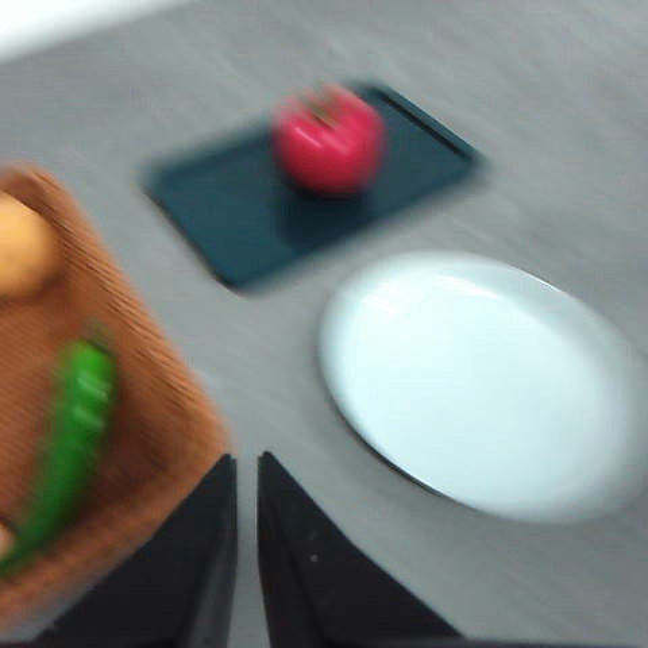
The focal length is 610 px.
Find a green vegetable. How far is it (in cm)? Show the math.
Pixel: (72, 435)
Opposite edges: (4, 577), (109, 347)
Size in the image = √((109 - 4)² + (577 - 347)²) = 253 px
Physical size ≈ 14.2 cm
Depth = focal length × physical size / size in the image = 610 × 14.2 / 253 = 34.2 cm
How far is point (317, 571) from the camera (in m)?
0.079
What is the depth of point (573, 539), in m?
0.336
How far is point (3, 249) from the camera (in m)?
0.409
